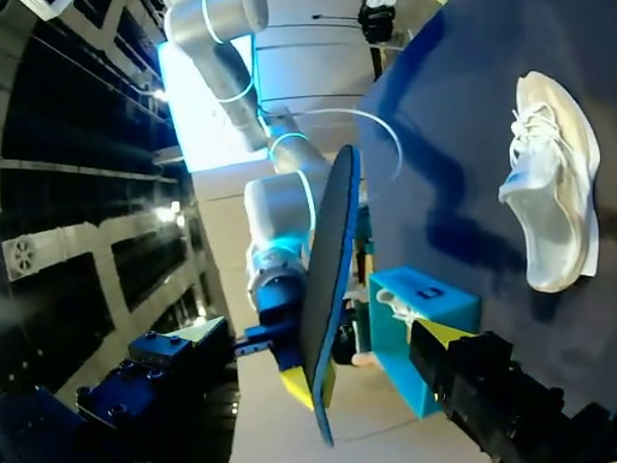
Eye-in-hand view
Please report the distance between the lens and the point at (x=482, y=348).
6.7 centimeters
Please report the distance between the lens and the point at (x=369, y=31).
178.1 centimeters
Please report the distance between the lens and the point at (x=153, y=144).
443.2 centimeters
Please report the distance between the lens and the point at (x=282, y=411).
194.7 centimeters
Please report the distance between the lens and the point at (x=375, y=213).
100.1 centimeters
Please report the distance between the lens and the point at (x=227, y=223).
234.9 centimeters
